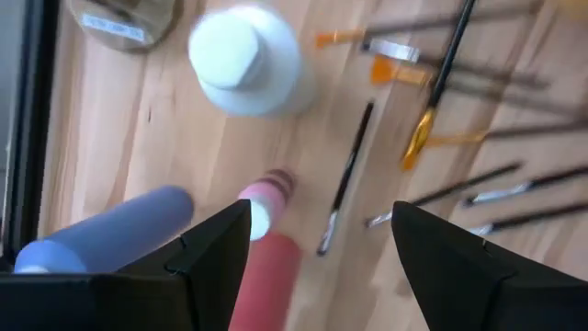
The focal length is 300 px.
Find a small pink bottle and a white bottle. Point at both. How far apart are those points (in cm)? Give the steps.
Small pink bottle: pixel (270, 191), depth ≈ 20.8 cm
White bottle: pixel (252, 55), depth ≈ 10.8 cm
Gap across the image ≈ 5.7 cm
Depth gap = 20.8 − 10.8 = 10.0 cm
Total distance = √(gap across the image² + depth gap²) = √(5.7² + 10.0²) = 11.5 cm
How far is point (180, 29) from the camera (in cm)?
27.1
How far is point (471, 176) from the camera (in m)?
0.26
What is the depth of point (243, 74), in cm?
11.0
